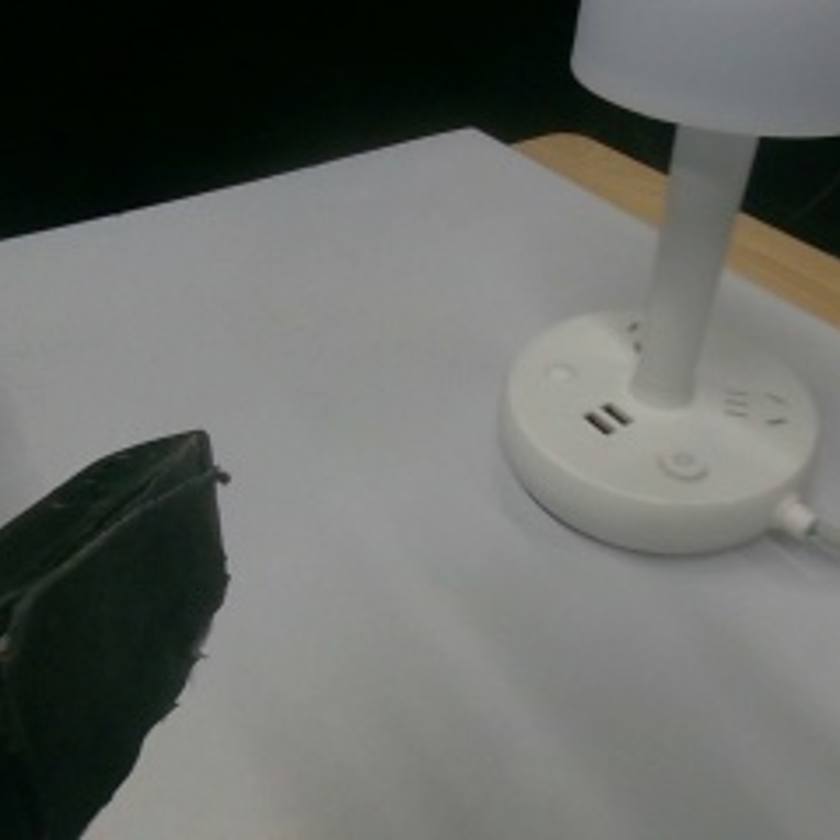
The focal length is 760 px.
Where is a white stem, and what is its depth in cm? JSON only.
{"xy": [715, 155], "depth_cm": 21.3}
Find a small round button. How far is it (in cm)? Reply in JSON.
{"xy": [684, 463], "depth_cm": 25.2}
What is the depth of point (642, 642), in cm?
23.6
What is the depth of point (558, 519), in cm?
27.3
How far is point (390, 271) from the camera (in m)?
0.40
